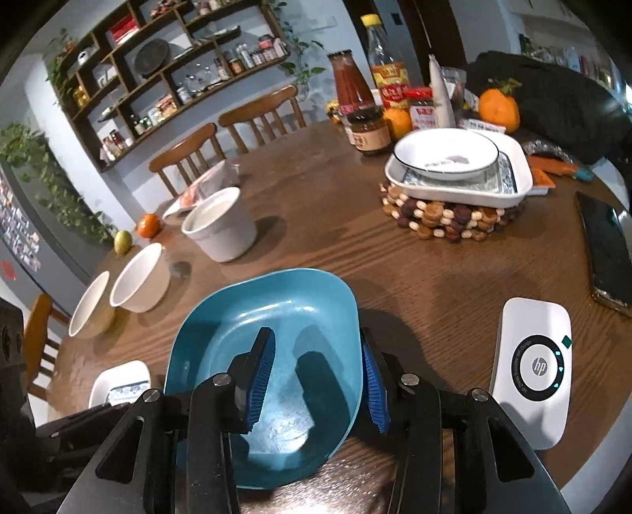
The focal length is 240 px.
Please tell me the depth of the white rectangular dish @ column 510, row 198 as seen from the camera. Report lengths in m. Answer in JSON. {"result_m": 0.140}
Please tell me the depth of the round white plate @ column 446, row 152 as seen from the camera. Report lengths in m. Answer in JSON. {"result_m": 0.219}
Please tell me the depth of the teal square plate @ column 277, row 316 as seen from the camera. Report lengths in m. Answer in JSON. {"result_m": 0.160}
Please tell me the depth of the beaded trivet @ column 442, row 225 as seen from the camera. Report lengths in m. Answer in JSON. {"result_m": 0.195}
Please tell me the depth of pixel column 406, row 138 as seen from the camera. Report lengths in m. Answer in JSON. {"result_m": 0.233}
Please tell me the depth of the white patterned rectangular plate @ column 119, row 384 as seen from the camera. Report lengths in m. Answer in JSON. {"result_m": 0.198}
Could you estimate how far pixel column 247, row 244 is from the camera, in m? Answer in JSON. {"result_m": 0.281}
